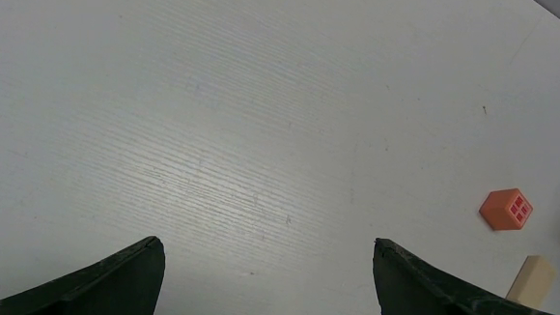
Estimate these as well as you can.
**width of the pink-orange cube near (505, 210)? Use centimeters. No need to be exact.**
approx. 4 centimeters

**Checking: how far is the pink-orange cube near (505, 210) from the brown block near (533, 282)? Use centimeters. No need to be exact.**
approx. 9 centimeters

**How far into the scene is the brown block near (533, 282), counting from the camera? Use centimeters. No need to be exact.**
approx. 39 centimeters

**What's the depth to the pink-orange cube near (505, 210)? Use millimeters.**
approx. 363 millimeters

